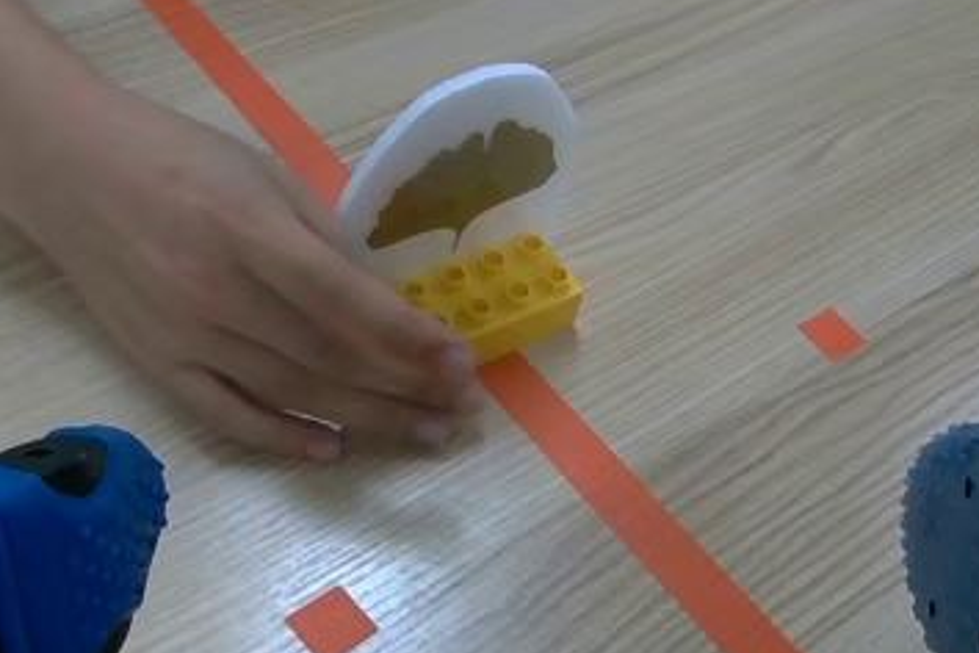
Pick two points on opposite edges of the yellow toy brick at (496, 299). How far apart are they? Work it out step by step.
Real size ≈ 3.5 cm
Edge pixels: (479, 257), (516, 349)
Size in pixels = √((516 - 479)² + (349 - 257)²) = 99 px
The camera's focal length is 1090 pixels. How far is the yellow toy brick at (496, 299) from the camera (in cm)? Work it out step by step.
Depth = focal length × real size / size in pixels = 1090 × 3.5 / 99 = 38.5 cm
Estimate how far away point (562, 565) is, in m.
0.34
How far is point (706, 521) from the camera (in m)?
0.35
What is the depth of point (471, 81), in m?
0.32
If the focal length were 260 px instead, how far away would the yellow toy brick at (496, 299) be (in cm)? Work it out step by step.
Depth = focal length × real size / size in pixels = 260 × 3.5 / 99 = 9.2 cm
